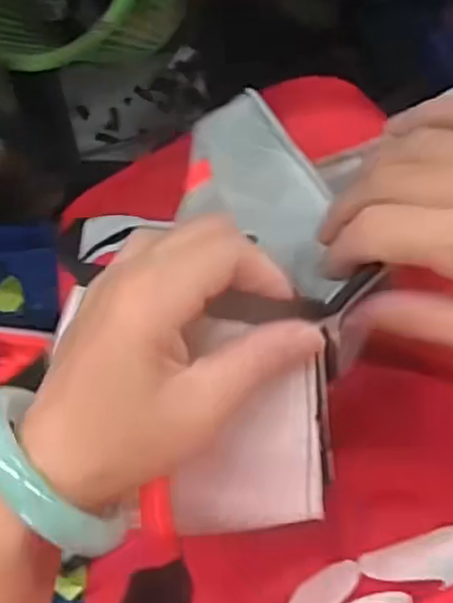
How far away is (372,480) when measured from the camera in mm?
394

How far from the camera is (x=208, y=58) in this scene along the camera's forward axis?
2.962ft

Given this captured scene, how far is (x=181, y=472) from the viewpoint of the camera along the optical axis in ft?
0.962

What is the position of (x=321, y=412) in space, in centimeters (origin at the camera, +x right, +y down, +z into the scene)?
(3.6, 4.3, 28.2)

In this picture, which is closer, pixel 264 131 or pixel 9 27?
pixel 264 131

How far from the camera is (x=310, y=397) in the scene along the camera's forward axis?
28.0 centimetres

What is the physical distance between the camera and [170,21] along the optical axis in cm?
88.1

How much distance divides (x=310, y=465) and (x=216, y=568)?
0.147 meters

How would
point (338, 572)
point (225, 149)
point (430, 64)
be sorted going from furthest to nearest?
point (430, 64)
point (225, 149)
point (338, 572)

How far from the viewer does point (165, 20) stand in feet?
2.847

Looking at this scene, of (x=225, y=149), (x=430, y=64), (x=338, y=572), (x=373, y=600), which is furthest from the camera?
(x=430, y=64)

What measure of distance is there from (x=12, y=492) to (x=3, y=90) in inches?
30.10

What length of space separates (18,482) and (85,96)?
828 mm

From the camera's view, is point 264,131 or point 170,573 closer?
point 264,131

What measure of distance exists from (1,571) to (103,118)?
0.827m

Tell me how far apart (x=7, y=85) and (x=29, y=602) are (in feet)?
2.529

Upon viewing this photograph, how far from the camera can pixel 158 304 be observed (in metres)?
0.241

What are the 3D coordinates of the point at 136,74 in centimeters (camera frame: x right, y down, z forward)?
(-13.1, -33.1, 96.5)

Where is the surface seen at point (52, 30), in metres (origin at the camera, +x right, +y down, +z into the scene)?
(-0.241, -0.375, 0.903)

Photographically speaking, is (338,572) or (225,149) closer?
(338,572)

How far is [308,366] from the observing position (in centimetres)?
27.8

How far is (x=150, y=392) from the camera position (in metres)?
0.241

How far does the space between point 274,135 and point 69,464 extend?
19.0 cm
